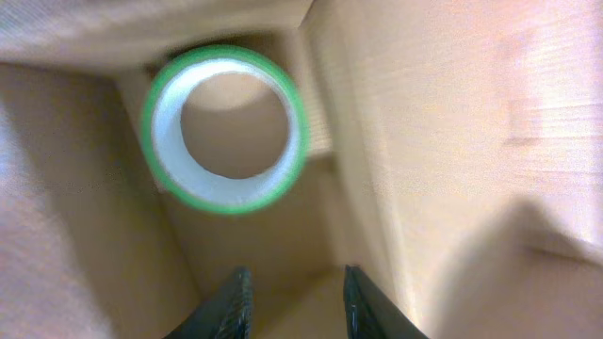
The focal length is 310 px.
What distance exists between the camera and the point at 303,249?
0.803 feet

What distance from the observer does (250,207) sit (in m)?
0.195

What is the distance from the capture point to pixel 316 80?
21.5 cm

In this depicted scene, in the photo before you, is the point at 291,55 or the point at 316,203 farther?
the point at 316,203

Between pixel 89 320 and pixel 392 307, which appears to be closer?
pixel 392 307

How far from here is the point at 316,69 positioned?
8.39 inches

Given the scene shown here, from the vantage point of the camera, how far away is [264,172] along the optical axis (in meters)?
0.228

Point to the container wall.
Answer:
(443,141)

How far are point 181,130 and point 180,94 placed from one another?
0.085 ft

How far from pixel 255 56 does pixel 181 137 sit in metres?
0.076

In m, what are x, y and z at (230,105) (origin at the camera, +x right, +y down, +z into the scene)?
(-0.048, -0.044, 0.216)

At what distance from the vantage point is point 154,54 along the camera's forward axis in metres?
0.191

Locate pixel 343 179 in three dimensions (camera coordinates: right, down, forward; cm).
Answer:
(3.4, 0.8, 23.4)

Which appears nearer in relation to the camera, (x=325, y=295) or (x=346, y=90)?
(x=346, y=90)

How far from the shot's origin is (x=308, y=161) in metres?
0.229

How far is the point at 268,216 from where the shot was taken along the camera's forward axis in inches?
9.30

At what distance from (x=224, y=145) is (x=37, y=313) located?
0.202 meters

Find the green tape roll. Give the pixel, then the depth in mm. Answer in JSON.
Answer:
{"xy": [226, 197], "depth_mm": 199}

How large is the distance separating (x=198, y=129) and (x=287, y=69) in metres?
0.076
